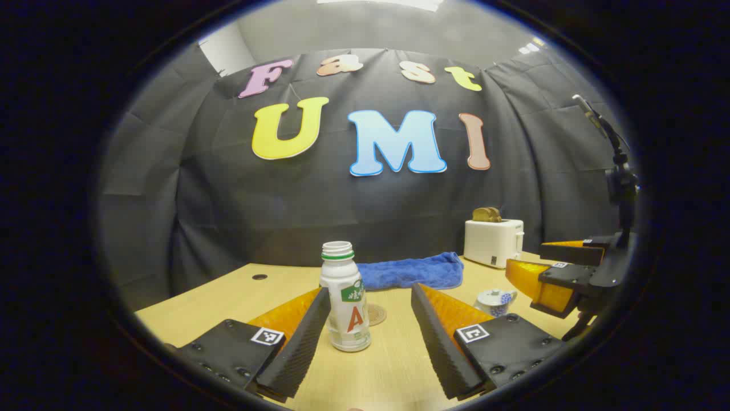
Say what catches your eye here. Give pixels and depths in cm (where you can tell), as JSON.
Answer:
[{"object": "dark stand", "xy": [619, 182]}, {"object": "white uncapped water bottle", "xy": [345, 299]}, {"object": "teapot", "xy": [495, 301]}, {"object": "small round coaster", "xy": [376, 314], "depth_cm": 29.3}]

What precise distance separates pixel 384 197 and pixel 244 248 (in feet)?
2.06

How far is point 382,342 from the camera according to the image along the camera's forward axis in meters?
0.20

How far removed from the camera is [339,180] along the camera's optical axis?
65.0cm

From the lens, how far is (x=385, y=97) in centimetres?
64.4

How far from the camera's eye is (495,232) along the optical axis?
45.6cm

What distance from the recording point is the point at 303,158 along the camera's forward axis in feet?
2.11

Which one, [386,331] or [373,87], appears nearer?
[386,331]

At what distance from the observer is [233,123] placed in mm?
613

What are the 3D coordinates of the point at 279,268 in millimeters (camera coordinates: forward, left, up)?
(584, 319, -247)

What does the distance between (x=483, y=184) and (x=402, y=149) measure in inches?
14.80

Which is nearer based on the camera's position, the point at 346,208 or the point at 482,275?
the point at 482,275

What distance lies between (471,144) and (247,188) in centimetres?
94.0

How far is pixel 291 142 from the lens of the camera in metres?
0.62

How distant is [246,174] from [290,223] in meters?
0.31

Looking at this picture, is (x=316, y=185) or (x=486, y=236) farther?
(x=316, y=185)

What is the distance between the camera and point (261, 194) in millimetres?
637

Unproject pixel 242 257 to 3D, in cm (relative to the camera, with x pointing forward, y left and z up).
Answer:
(63.0, 53.4, -23.8)
